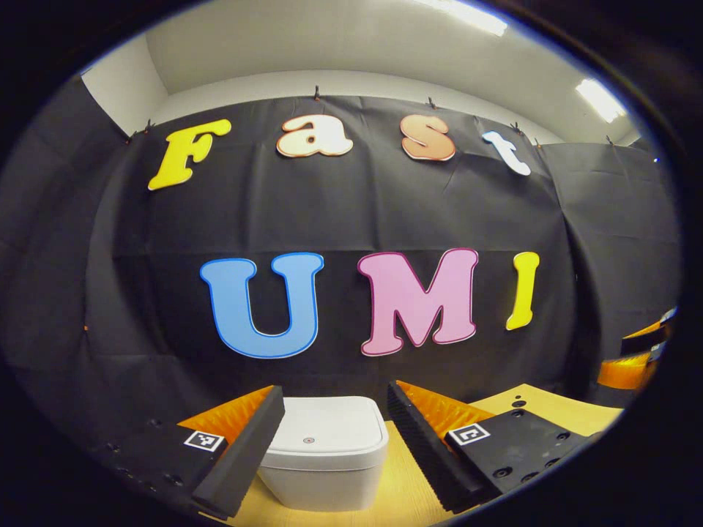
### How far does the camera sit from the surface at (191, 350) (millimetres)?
538 mm

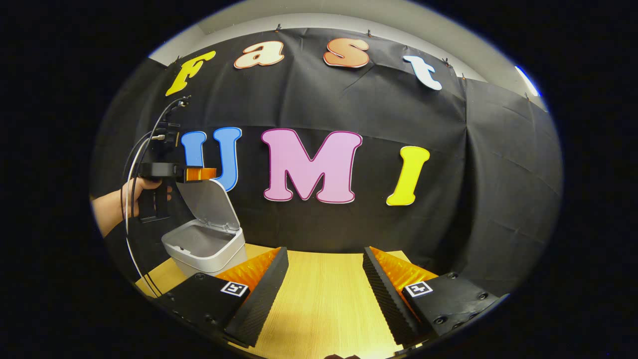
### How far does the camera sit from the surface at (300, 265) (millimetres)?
640 mm

